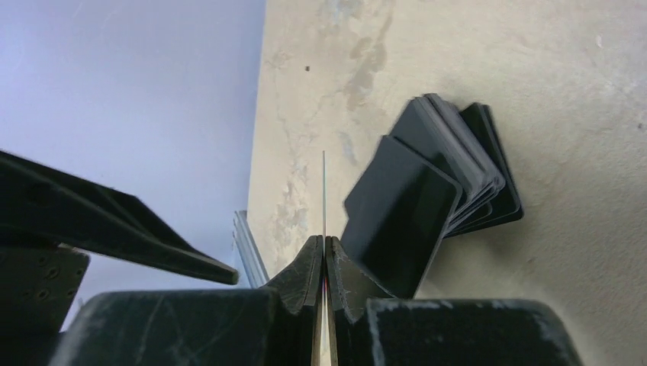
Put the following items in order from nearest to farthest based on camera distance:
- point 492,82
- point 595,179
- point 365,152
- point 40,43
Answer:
1. point 595,179
2. point 492,82
3. point 365,152
4. point 40,43

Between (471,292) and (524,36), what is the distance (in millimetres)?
117

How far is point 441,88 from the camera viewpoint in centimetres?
17.4

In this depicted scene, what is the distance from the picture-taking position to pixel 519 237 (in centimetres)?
13.8

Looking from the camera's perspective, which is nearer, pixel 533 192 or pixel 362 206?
pixel 533 192

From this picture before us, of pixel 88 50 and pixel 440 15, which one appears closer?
pixel 440 15

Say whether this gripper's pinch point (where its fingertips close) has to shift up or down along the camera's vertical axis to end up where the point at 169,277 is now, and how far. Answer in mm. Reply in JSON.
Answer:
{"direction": "down", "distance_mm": 147}

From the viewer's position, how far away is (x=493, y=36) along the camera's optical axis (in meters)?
0.146

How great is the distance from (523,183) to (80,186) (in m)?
0.187

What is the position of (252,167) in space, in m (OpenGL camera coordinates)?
(-0.128, 0.033, -0.547)

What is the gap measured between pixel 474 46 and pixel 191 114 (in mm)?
459

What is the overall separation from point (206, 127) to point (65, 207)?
442 millimetres

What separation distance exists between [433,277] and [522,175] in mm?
76

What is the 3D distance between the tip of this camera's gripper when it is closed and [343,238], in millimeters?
59

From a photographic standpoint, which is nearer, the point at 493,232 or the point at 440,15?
the point at 493,232

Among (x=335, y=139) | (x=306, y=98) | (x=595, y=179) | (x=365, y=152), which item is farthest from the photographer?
(x=306, y=98)

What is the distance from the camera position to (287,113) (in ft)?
1.259

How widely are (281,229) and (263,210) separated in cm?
8.2

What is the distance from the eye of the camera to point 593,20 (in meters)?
0.112

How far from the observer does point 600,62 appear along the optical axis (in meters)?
0.111

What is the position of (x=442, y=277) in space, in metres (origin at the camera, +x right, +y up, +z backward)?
(0.061, -0.049, -0.179)

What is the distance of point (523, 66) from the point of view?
134mm

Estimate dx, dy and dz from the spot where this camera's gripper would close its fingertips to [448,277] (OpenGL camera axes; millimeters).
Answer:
(65, -22, -27)

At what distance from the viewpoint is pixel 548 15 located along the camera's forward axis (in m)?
0.125

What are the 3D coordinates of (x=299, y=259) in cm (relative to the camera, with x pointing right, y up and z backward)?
(-1.0, -2.3, -10.8)

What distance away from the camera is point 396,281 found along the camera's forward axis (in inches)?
6.30

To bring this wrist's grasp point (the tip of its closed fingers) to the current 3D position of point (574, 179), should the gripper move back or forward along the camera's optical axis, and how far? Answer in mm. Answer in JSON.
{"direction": "back", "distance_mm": 29}
